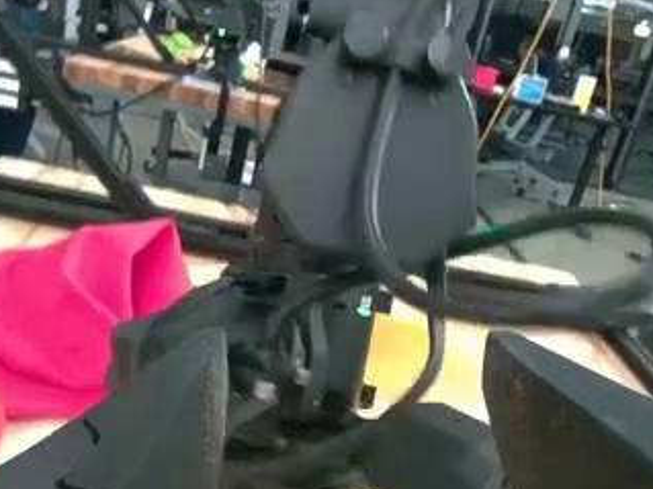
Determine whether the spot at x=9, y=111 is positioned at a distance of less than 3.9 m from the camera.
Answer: yes
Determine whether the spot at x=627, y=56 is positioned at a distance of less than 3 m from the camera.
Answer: no
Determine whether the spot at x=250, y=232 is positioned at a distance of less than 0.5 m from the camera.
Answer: no
